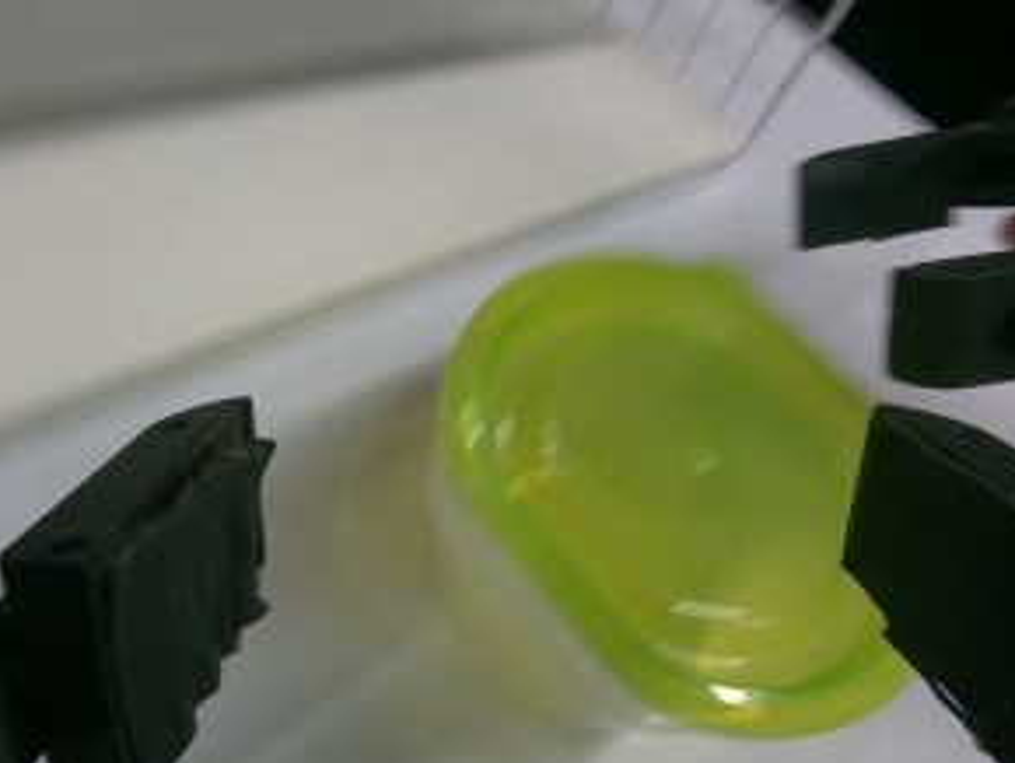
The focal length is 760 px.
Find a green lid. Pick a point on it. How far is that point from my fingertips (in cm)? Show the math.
Where the fingertips would meet: pixel (551, 471), depth: about 11.4 cm
Green lid: pixel (652, 425), depth: about 15.8 cm
Ahead = object depth - fingertip depth = 15.8 - 11.4 = 4.4 cm
Right of the fingertips: about 2.5 cm
Down from the fingertips: about -0.7 cm
Total distance = sqrt(ahead^2 + right^2 + down^2) = sqrt(4.4^2 + 2.5^2 + (-0.7)^2) = 5.1 cm
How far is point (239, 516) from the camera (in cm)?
9.0
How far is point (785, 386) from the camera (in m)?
0.17
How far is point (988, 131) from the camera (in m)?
0.18
